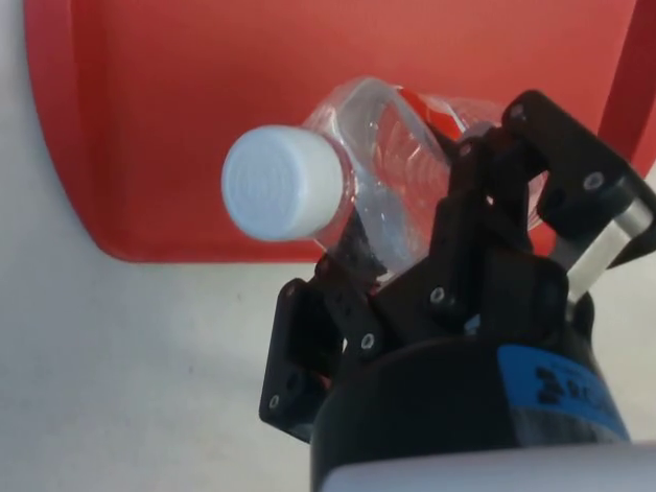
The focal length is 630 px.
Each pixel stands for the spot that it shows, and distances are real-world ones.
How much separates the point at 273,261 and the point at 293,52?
0.136 meters

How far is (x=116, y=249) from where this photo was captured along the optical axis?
39.7cm

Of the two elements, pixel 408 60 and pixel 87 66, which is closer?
pixel 87 66

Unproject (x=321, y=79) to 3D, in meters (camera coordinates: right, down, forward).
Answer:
(-0.004, -0.099, 0.382)

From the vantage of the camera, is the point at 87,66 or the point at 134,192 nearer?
the point at 87,66

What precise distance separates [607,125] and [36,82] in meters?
0.348

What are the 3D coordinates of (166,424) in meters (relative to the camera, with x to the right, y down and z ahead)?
(-0.121, 0.134, 0.477)

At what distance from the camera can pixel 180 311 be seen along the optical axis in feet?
1.432

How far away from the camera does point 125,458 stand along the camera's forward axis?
0.484m

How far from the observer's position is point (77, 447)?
1.543 feet

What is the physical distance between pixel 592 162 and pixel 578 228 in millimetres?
22

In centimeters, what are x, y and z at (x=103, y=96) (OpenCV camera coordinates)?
(-12.4, -8.2, 35.6)

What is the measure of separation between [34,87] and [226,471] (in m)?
0.324

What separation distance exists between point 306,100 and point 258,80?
31 mm

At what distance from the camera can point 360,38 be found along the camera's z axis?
0.377m

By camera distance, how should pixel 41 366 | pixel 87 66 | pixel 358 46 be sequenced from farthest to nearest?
pixel 41 366 > pixel 358 46 > pixel 87 66

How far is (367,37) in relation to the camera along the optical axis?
0.377 m

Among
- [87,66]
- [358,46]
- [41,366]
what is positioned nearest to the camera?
[87,66]

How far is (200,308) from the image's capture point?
43.8 centimetres

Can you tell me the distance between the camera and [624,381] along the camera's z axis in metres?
0.553

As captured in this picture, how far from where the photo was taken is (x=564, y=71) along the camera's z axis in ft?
1.340

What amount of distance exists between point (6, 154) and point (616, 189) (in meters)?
0.322
